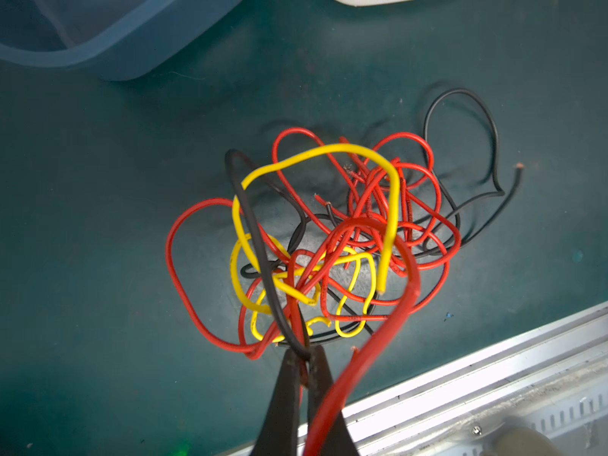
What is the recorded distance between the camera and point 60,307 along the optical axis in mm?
194

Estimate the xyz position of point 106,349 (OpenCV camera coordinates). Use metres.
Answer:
(-0.159, 0.091, 0.206)

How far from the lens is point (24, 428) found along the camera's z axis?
212mm

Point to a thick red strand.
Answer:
[380,346]

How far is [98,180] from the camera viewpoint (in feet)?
0.583

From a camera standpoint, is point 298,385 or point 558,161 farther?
point 558,161

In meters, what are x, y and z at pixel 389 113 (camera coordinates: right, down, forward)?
(0.065, -0.081, 0.193)

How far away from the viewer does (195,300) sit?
0.206 meters

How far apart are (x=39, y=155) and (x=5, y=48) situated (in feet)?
0.298

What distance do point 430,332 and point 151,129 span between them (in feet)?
0.916

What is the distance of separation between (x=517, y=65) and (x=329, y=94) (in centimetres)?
14.9

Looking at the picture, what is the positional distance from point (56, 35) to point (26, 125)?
60 millimetres

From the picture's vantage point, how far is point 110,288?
0.196m

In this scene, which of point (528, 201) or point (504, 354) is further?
point (504, 354)

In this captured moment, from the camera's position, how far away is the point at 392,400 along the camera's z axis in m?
0.254

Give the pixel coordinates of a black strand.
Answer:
(281, 319)

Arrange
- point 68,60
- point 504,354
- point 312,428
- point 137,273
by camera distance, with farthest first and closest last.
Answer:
1. point 504,354
2. point 137,273
3. point 68,60
4. point 312,428

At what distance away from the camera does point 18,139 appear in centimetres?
16.6

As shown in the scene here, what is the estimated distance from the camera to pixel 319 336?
8.89 inches
